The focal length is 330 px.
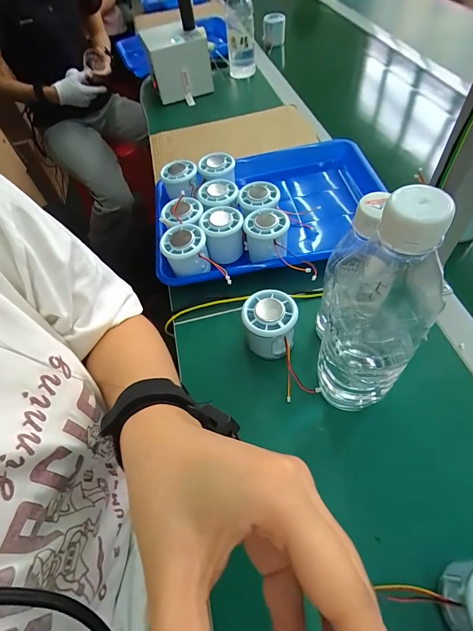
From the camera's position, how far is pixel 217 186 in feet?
1.52

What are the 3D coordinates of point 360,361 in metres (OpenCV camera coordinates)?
(0.116, 0.043, 0.310)

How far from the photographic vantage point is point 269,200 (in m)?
0.43

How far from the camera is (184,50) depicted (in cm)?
73.8

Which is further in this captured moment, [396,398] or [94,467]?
[396,398]

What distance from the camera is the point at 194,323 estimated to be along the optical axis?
417 mm

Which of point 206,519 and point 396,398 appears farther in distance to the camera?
point 396,398

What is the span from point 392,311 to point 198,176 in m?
0.36

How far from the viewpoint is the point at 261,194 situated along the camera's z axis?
43.6 centimetres

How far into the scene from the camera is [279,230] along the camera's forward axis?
0.40m

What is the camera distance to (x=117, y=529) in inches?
11.21

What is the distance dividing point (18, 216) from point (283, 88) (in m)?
0.79

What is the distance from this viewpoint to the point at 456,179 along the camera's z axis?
0.30 meters

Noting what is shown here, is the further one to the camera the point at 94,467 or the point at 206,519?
the point at 94,467

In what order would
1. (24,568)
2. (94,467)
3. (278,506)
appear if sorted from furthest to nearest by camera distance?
1. (94,467)
2. (24,568)
3. (278,506)

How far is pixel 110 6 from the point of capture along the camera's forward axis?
57.23 inches

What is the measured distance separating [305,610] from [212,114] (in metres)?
0.91

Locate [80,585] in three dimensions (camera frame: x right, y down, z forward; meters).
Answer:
(-0.107, 0.185, 0.227)

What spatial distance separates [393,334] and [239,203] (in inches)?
10.40

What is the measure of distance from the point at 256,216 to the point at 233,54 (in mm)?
577

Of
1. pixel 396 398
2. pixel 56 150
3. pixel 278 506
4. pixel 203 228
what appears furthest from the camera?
pixel 56 150

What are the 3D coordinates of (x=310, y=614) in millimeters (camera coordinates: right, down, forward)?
(30, 122, 135)

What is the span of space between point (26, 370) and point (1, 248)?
0.08 meters
